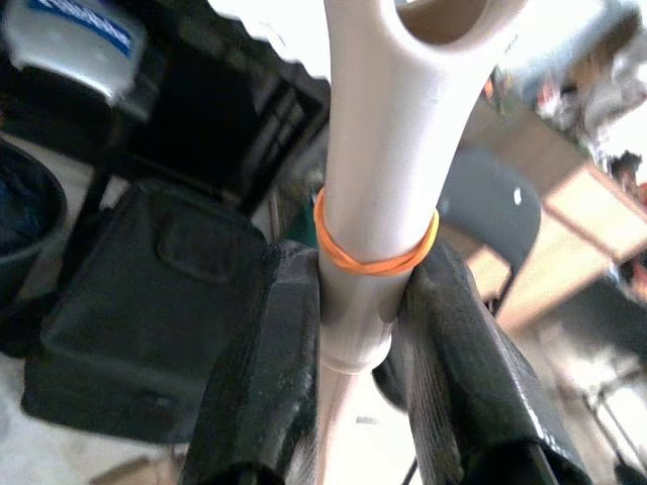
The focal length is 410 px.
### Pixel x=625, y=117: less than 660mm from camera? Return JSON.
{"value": false}

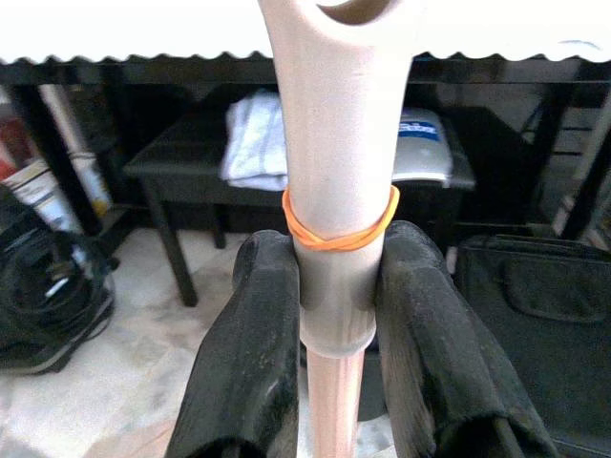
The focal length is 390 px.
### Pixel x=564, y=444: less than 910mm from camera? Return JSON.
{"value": true}

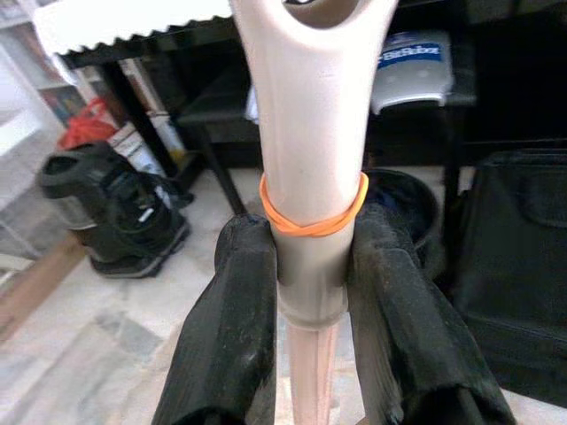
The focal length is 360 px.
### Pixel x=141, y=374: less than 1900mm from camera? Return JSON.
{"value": true}

